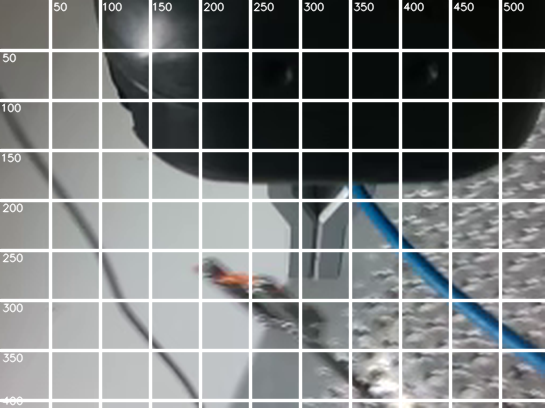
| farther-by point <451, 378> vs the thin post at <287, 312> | 9 cm. |
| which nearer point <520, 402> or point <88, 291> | Point <520, 402>. |
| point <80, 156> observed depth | 166 cm. |
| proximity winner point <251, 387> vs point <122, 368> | Point <251, 387>. |
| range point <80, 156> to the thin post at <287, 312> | 149 cm. |
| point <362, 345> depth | 39 cm. |
